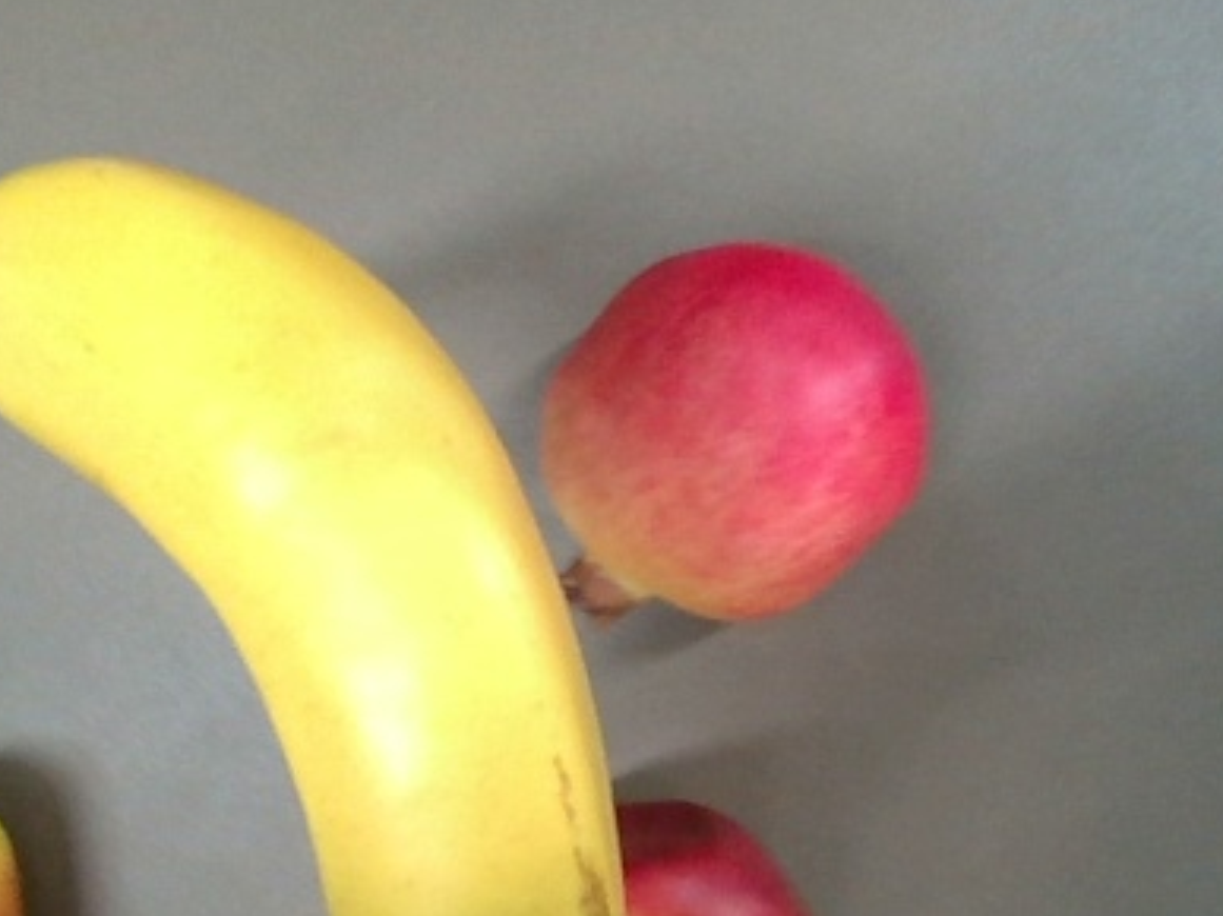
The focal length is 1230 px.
Q1. For my lab report, what is the width of the red fruit seen at [737, 418] in meters?
A1. 0.074m

Q2. Of the apple seen at [703, 882] and the banana, which lies nearer to the camera?
A2. the banana

Q3. I want to know how far the red fruit seen at [737, 418] is from the camera. Answer in meters.
A3. 0.220m

